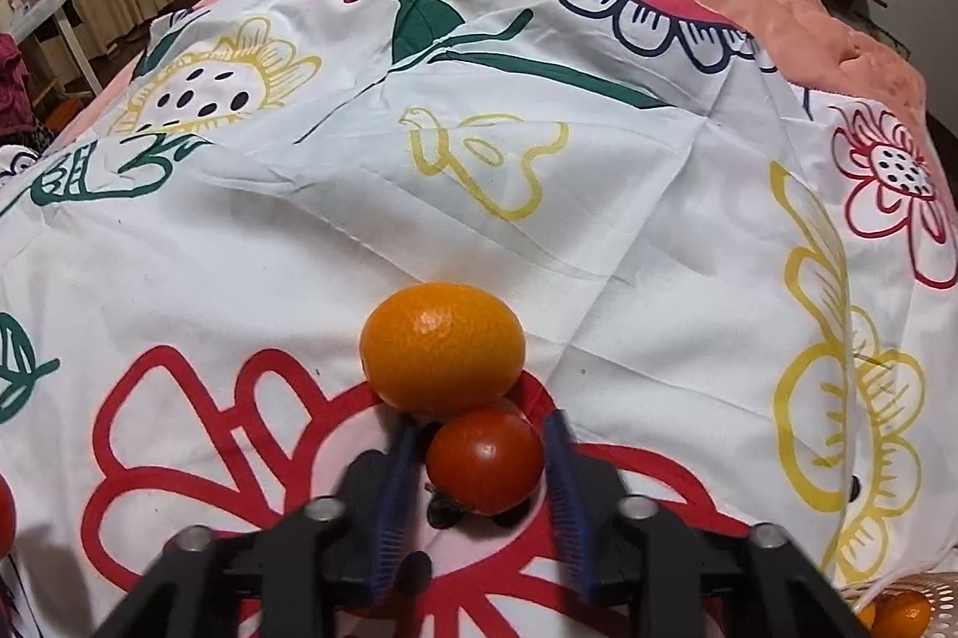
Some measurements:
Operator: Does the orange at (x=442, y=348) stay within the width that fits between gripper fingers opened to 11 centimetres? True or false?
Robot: true
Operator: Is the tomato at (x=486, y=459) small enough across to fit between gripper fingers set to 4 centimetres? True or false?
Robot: true
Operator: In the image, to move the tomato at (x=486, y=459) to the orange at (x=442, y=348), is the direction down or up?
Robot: up
